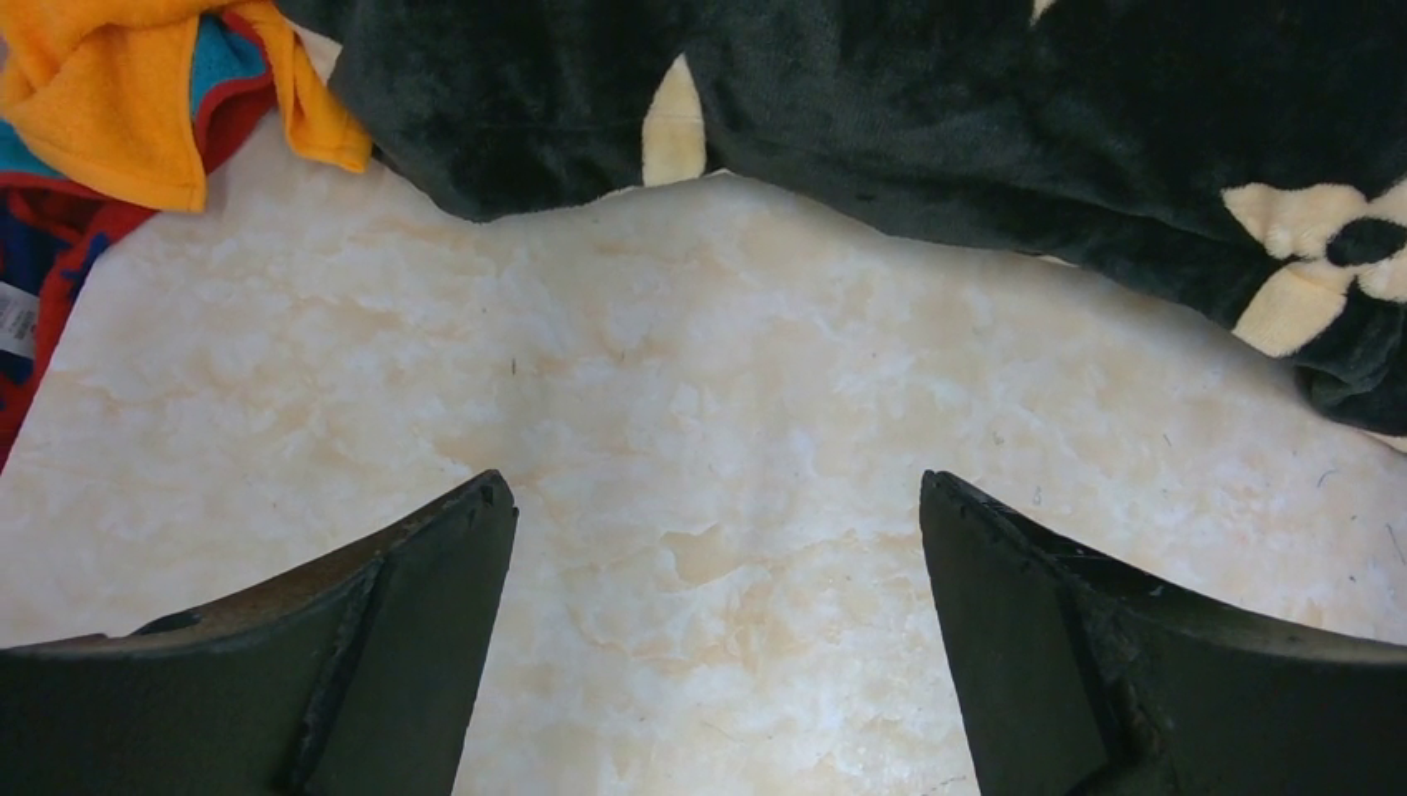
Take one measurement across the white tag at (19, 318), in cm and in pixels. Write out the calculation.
Physical span: about 3.2 cm
Opposite edges: (19, 291), (19, 355)
Span in the image = 355 - 291 = 64 px
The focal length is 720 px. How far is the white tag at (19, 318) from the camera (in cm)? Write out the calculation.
Distance = focal length * physical span / span in the image = 720 * 3.2 / 64 = 36.0 cm
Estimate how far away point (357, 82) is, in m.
0.305
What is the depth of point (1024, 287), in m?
0.418
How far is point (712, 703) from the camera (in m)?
0.347
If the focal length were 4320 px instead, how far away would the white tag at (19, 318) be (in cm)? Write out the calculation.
Distance = focal length * physical span / span in the image = 4320 * 3.2 / 64 = 216.0 cm
